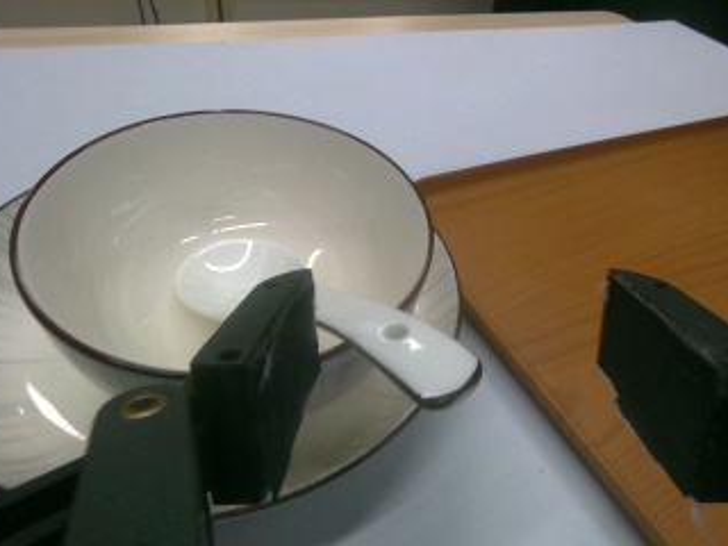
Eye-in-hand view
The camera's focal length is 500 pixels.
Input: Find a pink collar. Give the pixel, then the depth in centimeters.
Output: Not in view
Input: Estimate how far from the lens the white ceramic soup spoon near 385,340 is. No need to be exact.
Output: 11 centimeters
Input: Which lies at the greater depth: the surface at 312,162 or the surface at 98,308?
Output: The surface at 312,162
